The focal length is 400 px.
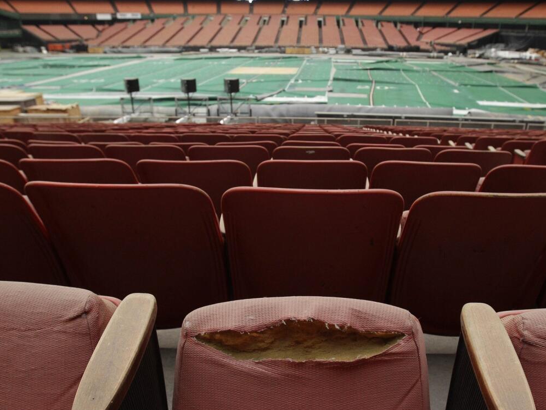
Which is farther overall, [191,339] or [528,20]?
[528,20]

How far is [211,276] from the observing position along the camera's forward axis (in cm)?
160

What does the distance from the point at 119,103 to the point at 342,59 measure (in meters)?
16.0

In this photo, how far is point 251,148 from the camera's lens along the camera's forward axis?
281cm

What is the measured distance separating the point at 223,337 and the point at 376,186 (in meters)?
1.46

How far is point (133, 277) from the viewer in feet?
5.26

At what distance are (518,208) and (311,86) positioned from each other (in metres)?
15.0

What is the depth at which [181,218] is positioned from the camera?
1433 millimetres

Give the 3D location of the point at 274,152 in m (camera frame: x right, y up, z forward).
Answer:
(0.02, 0.38, 2.90)

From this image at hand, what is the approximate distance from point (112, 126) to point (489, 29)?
107ft

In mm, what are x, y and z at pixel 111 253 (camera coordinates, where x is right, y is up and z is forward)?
(-610, -186, 1558)

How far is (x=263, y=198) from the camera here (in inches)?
50.9

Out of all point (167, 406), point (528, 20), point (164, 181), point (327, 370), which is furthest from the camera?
point (528, 20)

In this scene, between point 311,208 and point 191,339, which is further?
point 311,208

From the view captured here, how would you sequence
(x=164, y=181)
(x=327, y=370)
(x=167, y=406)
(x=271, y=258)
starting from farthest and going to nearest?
(x=164, y=181) > (x=271, y=258) > (x=167, y=406) > (x=327, y=370)

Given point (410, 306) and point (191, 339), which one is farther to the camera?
point (410, 306)

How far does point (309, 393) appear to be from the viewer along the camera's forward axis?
786 millimetres

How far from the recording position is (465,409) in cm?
95

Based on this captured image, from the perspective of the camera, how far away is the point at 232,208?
4.44 ft

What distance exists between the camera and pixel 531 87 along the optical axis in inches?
569

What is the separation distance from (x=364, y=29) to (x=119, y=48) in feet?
62.6

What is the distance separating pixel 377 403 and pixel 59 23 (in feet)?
139

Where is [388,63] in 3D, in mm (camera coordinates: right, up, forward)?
(6459, 7833, 21928)
